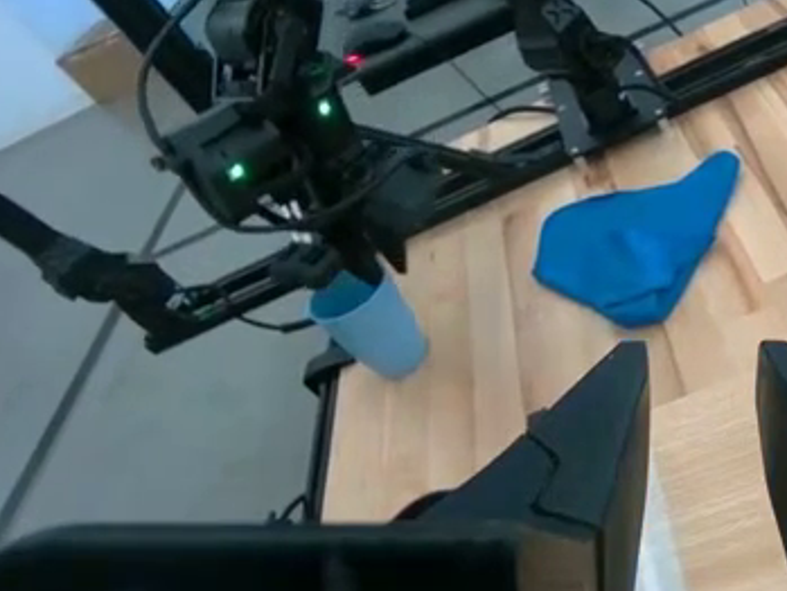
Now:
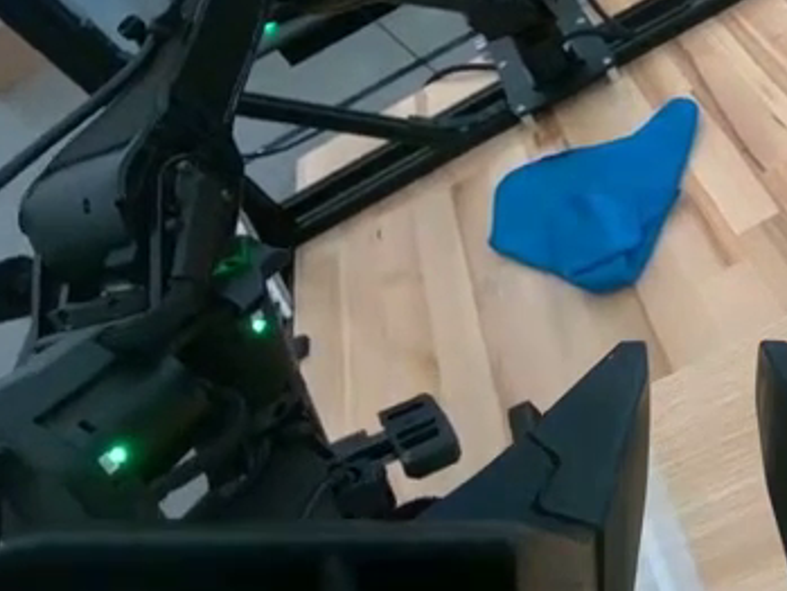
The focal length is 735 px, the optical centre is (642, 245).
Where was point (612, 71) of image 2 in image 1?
[663, 121]
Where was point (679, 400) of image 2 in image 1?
[689, 420]
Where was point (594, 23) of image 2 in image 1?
[647, 78]
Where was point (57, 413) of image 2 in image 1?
moved
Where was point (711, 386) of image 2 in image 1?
[715, 412]
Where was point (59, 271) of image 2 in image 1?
moved
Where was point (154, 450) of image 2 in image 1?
moved
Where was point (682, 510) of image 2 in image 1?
[675, 521]
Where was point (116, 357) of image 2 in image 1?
moved
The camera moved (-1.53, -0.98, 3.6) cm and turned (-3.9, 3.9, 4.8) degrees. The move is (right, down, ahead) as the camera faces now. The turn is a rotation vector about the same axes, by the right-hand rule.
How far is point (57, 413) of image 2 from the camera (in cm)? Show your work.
Same point in image 1: it moved, so can't triangulate
Depth by eye ≈ 26.2 cm
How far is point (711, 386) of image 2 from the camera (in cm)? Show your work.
Same point in image 1: (715, 412)
Lens distortion: small
With the camera's turn undone = (715, 412) rotated by (3.9, -3.9, -4.8) degrees = (676, 355)
Parallax in x = 676 − 711 = -35 px
Pixels from centre = 676 − 642 = 34 px
Depth = (focal length × move right − pixels from centre × move ahead) ÷ parallax = (735 × (-1.53) − 34 × 3.6) ÷ (-35) = (-1124.55 − 122.4) ÷ (-35) = -1246.95 ÷ (-35) = 35.6 cm
